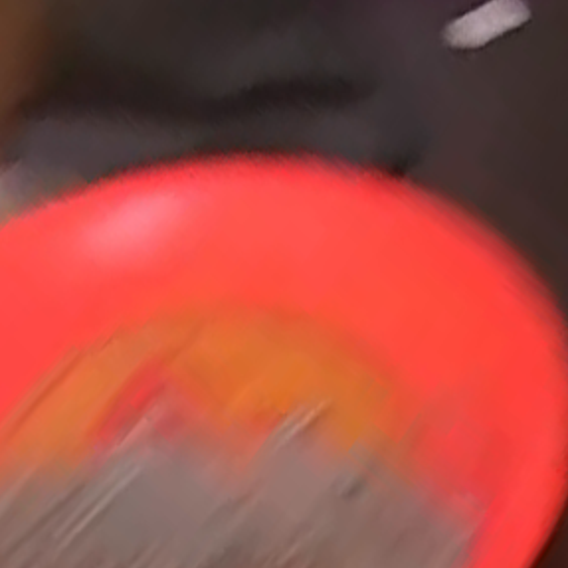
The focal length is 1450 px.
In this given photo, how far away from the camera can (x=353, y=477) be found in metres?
0.444

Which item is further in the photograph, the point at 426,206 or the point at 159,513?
the point at 426,206

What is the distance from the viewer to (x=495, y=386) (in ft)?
1.469

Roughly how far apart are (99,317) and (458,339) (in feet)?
0.376

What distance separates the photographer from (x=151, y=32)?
572 mm

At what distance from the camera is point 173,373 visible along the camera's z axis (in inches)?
18.20

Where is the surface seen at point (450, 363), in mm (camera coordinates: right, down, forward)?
(52, 25, 456)

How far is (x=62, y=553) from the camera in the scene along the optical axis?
435mm

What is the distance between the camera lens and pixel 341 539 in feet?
1.432

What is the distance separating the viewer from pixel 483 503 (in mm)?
429

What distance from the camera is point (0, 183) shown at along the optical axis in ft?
1.811

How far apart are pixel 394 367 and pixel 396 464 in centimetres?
3.2

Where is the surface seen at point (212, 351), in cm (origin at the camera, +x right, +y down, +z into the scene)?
(-2.2, 2.1, 46.5)

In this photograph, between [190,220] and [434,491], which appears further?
[190,220]

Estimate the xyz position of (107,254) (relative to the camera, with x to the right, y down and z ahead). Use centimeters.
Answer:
(-5.8, -1.0, 48.1)

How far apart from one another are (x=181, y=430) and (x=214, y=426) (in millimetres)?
10

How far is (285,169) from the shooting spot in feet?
1.629

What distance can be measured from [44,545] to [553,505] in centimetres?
14.9

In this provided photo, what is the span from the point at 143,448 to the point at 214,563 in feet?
0.137

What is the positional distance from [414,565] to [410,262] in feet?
0.331

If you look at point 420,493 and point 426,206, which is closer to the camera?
point 420,493
